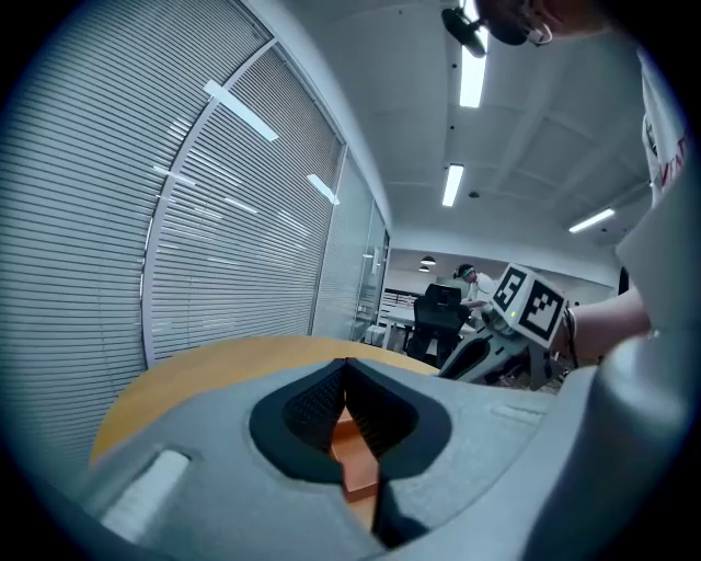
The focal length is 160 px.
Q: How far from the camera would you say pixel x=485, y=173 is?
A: 258.9 centimetres.
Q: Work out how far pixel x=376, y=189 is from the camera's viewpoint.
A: 252.4 centimetres.
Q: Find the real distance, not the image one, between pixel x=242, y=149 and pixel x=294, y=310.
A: 99.6 centimetres.
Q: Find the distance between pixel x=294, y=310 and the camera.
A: 112.0 centimetres.
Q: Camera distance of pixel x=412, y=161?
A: 275.0 centimetres.
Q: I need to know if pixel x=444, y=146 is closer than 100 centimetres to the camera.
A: Nope.
